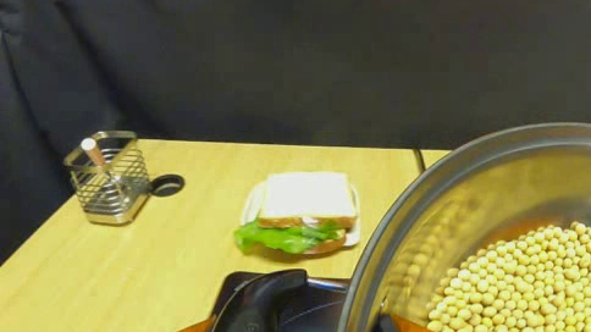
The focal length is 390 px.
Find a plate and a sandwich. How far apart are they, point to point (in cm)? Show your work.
Plate: at (355, 230), depth ≈ 43.0 cm
Sandwich: at (307, 217), depth ≈ 41.5 cm
Difference in the image plane ≈ 6.0 cm
Depth difference = 43.0 − 41.5 = 1.5 cm
Distance = √(difference in the image plane² + depth difference²) = √(6.0² + 1.5²) = 6.2 cm
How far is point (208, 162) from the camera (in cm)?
62.6
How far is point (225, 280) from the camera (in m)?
0.365
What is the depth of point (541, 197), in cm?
20.7
